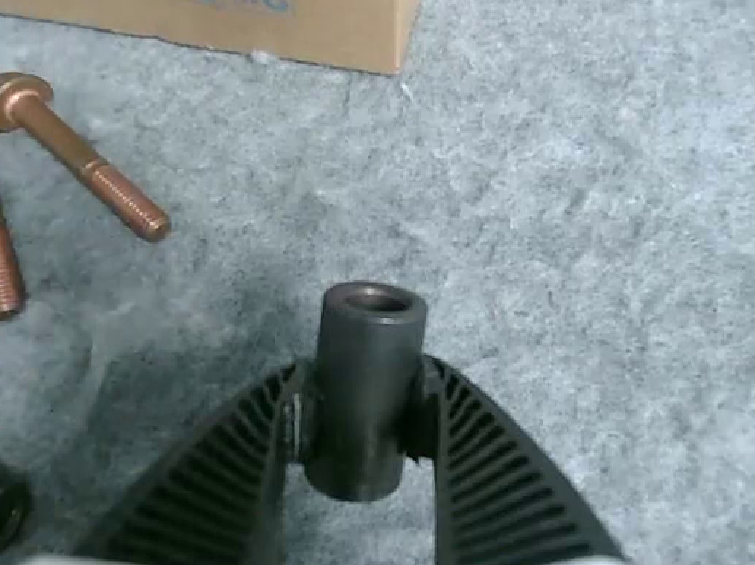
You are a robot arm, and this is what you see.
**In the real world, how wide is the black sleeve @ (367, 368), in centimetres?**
1.9 cm

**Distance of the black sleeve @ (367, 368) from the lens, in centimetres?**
11.4 cm

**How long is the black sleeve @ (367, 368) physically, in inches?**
1.6 in

